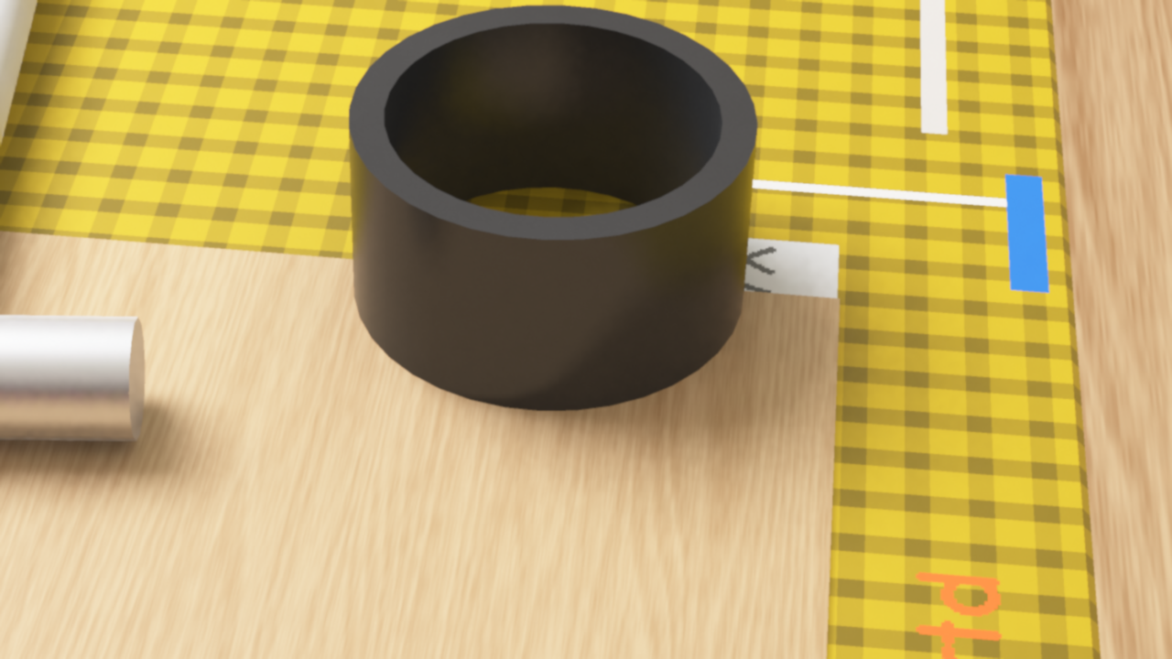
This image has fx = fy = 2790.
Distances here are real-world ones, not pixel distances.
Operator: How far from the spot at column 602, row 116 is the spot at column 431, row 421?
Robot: About 9.7 cm
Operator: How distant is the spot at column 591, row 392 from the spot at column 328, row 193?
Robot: About 10.2 cm
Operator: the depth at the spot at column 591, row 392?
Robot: About 62.0 cm
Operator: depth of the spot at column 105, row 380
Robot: About 59.3 cm
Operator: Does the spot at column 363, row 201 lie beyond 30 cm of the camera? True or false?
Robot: True
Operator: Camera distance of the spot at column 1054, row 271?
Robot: About 66.8 cm
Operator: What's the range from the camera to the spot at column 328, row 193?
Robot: About 68.4 cm
